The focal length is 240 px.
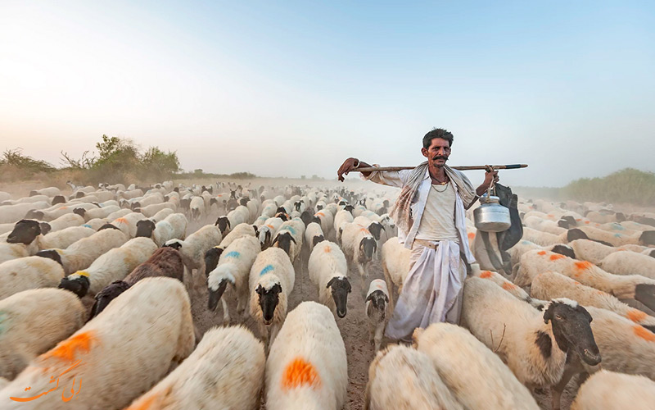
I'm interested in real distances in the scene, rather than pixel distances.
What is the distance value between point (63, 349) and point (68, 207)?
11.3 m

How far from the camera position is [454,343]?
2359 millimetres

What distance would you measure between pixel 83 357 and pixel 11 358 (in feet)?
3.75

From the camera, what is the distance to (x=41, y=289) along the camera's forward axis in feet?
10.2

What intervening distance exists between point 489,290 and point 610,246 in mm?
6721

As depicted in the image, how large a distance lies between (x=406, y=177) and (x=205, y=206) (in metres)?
15.5

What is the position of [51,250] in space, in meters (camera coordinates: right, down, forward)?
(-5.74, 0.95, 4.98)

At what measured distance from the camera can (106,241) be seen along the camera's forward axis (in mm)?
6383

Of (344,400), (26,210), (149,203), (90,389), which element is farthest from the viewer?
(149,203)

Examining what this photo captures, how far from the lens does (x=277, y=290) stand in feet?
12.9

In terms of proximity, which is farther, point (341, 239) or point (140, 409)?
point (341, 239)

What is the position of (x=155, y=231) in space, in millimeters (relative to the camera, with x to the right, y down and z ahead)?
(-5530, 854, 7676)

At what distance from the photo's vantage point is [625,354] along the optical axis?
2.72m

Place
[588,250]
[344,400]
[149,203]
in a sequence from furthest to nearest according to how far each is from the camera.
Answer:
[149,203]
[588,250]
[344,400]

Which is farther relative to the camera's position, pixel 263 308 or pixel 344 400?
pixel 263 308

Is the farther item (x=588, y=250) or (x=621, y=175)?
(x=621, y=175)

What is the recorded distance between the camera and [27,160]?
2273cm

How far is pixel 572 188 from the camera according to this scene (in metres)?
27.7

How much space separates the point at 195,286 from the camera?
606 centimetres

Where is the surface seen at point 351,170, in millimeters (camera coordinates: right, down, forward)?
(305, -440, 3025)

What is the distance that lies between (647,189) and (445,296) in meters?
30.4

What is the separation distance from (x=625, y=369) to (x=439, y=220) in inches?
103

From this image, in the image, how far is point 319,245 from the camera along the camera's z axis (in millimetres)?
6434
